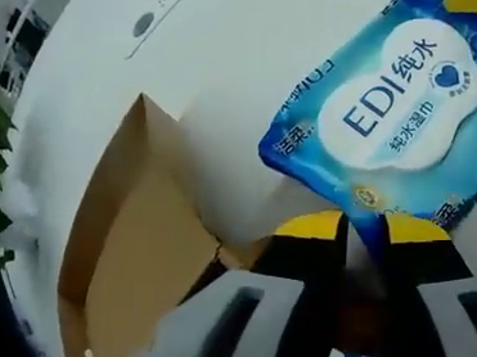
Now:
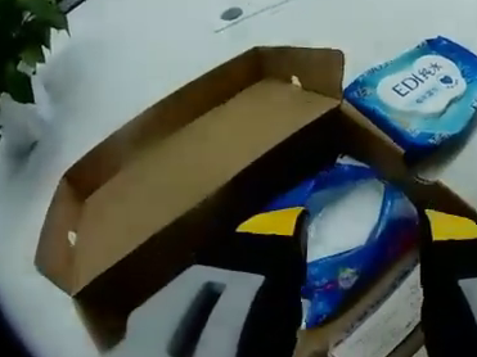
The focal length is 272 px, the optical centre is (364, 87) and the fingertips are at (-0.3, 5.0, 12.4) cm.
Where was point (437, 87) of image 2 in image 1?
[432, 100]
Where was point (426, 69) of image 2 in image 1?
[406, 59]
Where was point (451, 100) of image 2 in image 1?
[460, 125]
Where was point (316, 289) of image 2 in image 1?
out of view
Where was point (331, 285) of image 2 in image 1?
out of view
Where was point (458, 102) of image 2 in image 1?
[472, 123]
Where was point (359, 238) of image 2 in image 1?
out of view
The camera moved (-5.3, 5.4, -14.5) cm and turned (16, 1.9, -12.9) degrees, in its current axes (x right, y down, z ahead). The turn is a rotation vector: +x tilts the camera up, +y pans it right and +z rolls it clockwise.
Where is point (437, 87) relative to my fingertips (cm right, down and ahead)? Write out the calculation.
Match in image 1: (432, 100)
Lens distortion: small
Without the rotation = (432, 100) rotated by (-16, -1.9, 12.9) degrees = (413, 193)
Shift in y = 193 − 87 = 106 px
Pixels from centre = 193 − 87 = 106 px
Depth = (focal length × move down − pixels from centre × move ahead) / shift = (272 × 5.4 − 106 × (-14.5)) / 106 = (1468.8 − (-1537)) / 106 = 3005.8 / 106 = 28.4 cm
Right of the camera ≈ 7.8 cm
Down from the camera ≈ 0.1 cm
From the fingertips = (right, down, depth) − fingertips = (7.8, 0.1, 28.4) − (-0.3, 5.0, 12.4) = (8.1, -4.9, 16.0) cm
If I closed now, would that point be between the fingertips? no
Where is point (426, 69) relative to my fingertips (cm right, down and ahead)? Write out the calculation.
Match in image 1: (406, 59)
Lens distortion: small
Without the rotation = (406, 59) rotated by (-16, -1.9, 12.9) degrees = (394, 144)
Shift in y = 144 − 69 = 75 px
Pixels from centre = 144 − 87 = 57 px
Depth = (focal length × move down − pixels from centre × move ahead) / shift = (272 × 5.4 − 57 × (-14.5)) / 75 = (1468.8 − (-826.5)) / 75 = 2295.3 / 75 = 30.6 cm
Right of the camera = (x − centre x) × depth / focal length = (426 − 364) × 30.6 / 272 = 7.0 cm
Down from the camera = (y − centre y) × depth / focal length = (69 − 87) × 30.6 / 272 = -2.0 cm
From the fingertips = (right, down, depth) − fingertips = (7.0, -2.0, 30.6) − (-0.3, 5.0, 12.4) = (7.3, -7.0, 18.2) cm
If I closed now, would that point be between the fingertips? no
